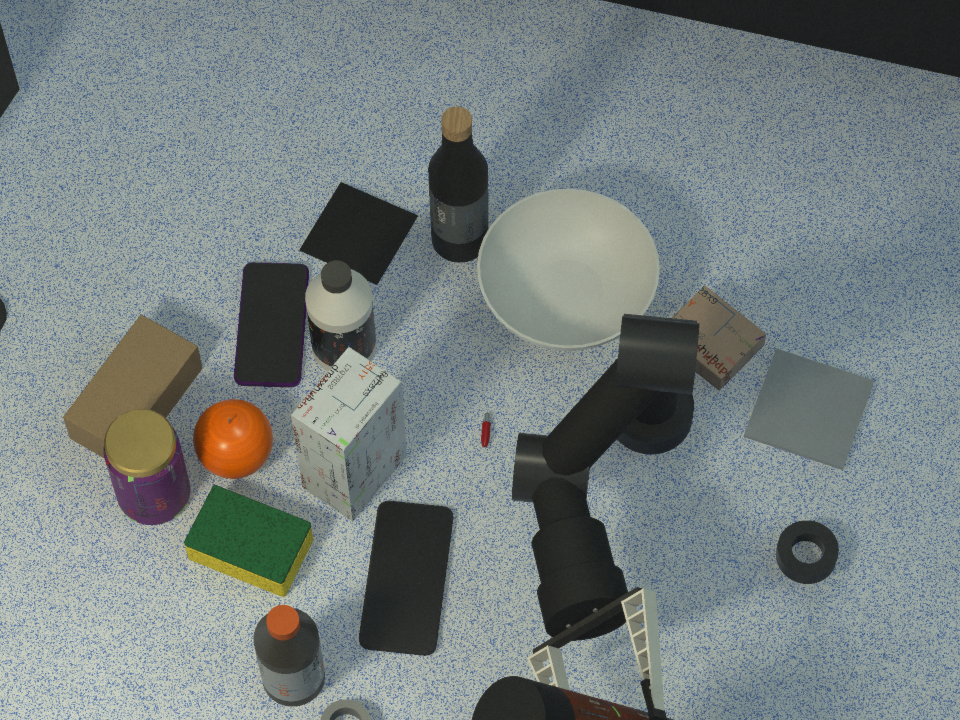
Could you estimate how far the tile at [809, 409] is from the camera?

2.77 metres

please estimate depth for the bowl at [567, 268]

2.85 metres

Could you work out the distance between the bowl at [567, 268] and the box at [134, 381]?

0.46 metres

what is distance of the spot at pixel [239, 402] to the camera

2.71 metres

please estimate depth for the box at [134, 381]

2.74 metres

